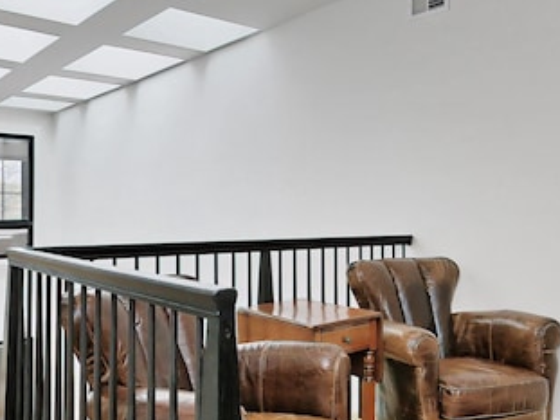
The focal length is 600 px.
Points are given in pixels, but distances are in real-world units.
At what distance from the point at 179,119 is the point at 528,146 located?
3.99 metres

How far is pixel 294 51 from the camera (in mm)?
4937

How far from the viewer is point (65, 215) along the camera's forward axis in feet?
28.8

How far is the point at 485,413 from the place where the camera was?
8.36ft

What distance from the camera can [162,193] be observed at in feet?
21.8

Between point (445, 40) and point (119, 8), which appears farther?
point (119, 8)

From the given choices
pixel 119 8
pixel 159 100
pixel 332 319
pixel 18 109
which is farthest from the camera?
pixel 18 109

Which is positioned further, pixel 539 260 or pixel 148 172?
pixel 148 172

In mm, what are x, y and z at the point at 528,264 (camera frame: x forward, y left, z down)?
(3171, -1353, 295)

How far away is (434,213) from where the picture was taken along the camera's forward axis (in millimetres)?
3711

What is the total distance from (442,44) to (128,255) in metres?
2.28

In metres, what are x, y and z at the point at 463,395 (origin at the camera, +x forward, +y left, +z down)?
(2.52, -0.81, 0.81)

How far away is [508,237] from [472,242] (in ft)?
0.79

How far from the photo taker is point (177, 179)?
6.39m

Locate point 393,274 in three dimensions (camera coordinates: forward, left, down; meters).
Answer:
(3.17, -0.61, 0.35)

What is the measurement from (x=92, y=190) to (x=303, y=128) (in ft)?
13.8

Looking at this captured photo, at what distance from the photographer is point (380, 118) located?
163 inches

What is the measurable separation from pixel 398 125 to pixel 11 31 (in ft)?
11.5

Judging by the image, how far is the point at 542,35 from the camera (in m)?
3.18

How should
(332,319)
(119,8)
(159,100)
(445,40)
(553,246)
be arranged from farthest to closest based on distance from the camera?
(159,100) > (119,8) > (445,40) > (553,246) > (332,319)

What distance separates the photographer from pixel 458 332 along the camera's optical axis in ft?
10.3

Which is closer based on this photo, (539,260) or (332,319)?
(332,319)

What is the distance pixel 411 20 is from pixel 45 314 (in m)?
3.07
